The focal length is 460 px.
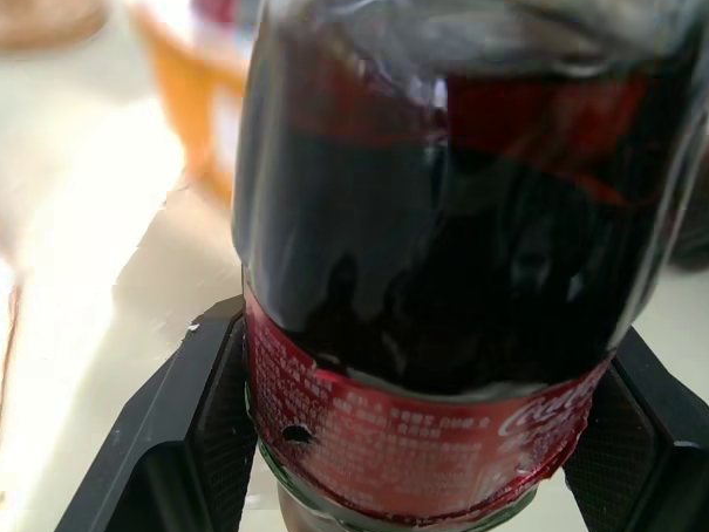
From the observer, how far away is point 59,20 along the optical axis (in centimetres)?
35.1

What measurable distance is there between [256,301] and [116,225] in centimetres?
22.3

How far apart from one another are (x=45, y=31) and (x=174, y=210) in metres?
0.21

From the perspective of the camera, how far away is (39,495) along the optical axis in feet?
0.55

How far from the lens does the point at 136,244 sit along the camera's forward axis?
0.24 metres

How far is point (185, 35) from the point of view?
7.40 inches

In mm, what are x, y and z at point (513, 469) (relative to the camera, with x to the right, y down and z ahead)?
(21, 27, 61)

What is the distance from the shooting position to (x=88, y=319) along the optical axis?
213mm

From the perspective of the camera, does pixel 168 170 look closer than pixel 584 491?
No

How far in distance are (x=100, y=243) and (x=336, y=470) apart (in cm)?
22.6

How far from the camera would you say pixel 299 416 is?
0.197 ft

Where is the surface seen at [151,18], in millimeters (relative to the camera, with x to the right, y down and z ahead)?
(-85, -104, 192)

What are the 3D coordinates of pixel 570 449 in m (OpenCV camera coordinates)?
(0.031, 0.027, 0.067)

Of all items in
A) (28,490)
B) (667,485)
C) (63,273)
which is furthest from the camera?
(63,273)

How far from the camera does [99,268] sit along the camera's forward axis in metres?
0.23

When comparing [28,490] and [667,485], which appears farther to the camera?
[28,490]

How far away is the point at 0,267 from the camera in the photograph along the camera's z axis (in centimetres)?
22.3

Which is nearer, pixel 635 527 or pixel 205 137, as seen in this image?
pixel 635 527

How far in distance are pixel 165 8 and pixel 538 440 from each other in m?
0.21

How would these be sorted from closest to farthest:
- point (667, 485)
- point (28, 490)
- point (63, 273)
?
1. point (667, 485)
2. point (28, 490)
3. point (63, 273)

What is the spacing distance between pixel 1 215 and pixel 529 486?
284 mm

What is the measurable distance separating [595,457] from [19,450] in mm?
201

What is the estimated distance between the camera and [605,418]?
0.07 meters
